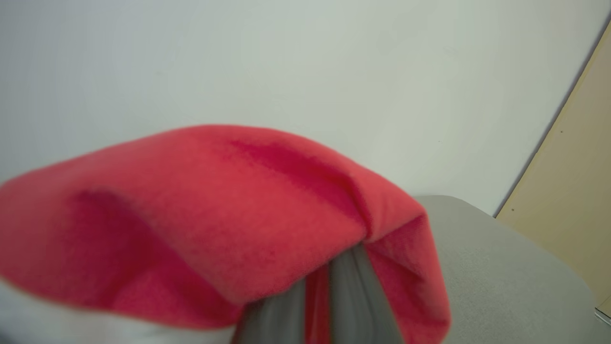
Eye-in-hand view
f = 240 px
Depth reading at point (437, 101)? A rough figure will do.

Approx. 25 inches

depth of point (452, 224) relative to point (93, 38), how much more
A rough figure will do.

Approx. 8 inches

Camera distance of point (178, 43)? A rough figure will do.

Approx. 15 inches

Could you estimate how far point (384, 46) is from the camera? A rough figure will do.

Approx. 20 inches

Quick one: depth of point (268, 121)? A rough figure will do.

Approx. 20 inches

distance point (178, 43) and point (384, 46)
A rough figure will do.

Approx. 16 inches

